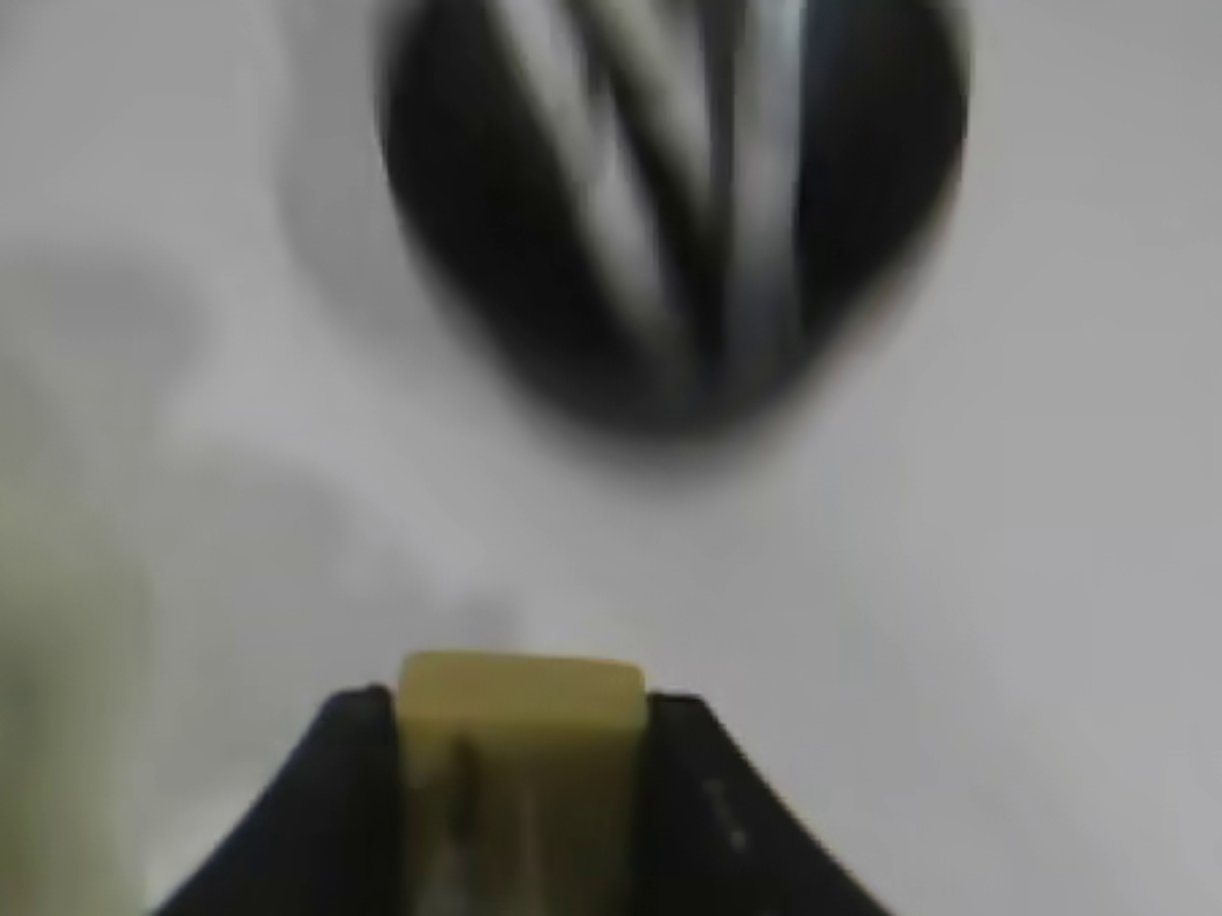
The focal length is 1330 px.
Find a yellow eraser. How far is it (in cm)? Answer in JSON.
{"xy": [518, 743], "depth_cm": 10.7}
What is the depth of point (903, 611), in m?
0.28
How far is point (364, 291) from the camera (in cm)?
30.6
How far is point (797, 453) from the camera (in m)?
0.29
